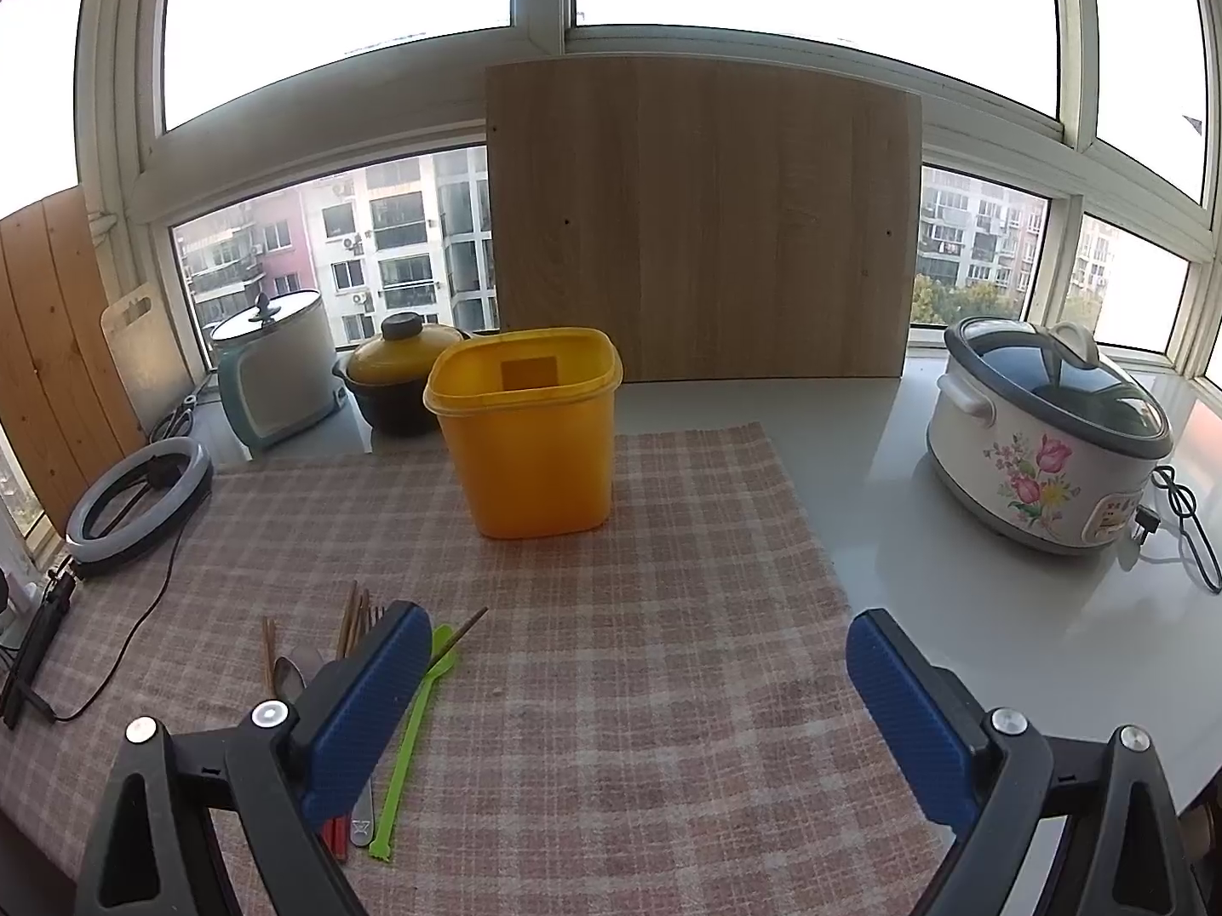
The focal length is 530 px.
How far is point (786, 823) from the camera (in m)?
0.233
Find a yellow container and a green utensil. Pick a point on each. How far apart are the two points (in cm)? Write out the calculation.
Yellow container: pixel (524, 404), depth ≈ 34.4 cm
Green utensil: pixel (381, 846), depth ≈ 21.2 cm
Offset across the image ≈ 26.9 cm
Depth offset = 34.4 - 21.2 = 13.2 cm
Straight-line distance = √(offset across the image² + depth offset²) = √(26.9² + 13.2²) = 30.0 cm
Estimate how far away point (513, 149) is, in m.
0.518
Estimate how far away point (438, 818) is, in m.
0.235
